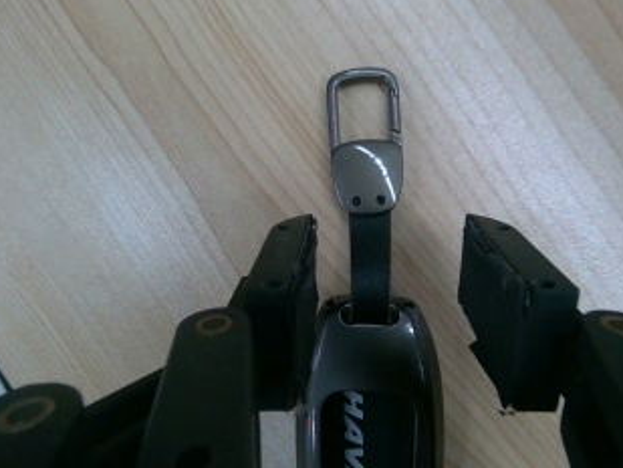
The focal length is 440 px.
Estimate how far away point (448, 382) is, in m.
0.135
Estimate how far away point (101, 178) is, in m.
0.140
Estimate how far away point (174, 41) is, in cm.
13.7
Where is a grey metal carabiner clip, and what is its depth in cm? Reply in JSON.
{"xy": [365, 160], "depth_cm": 12.5}
